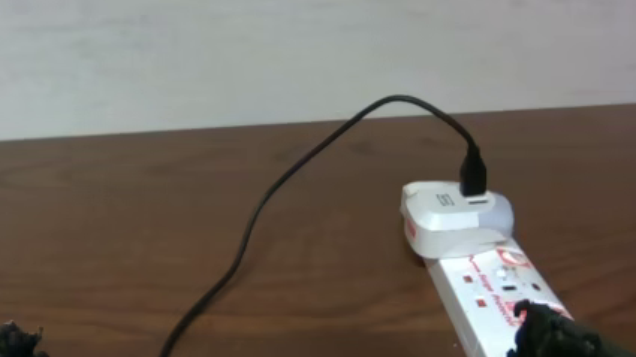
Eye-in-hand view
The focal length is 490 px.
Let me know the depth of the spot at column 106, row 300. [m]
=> It's roughly 0.343 m from the lens.
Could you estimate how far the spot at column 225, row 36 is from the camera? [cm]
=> The camera is 56.8 cm from the spot at column 225, row 36.
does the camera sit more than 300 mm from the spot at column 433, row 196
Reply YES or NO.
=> YES
